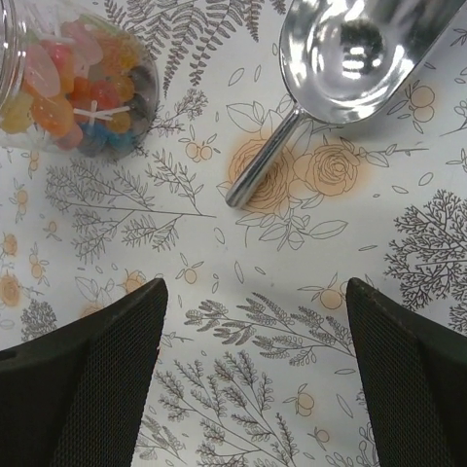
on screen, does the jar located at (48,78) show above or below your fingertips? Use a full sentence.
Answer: In the shot, the jar located at (48,78) is above the fingertips.
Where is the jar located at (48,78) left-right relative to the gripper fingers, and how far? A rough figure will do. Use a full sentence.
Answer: The off-center distance of the jar located at (48,78) from the gripper centerline is 4 inches left.
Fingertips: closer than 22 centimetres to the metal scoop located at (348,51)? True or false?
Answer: True
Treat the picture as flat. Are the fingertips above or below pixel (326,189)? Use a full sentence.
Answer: In the picture, the fingertips are below pixel (326,189).
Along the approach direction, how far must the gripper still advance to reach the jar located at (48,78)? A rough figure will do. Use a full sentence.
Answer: The remaining forward travel before the fingers are even with the jar located at (48,78) is 4 inches.
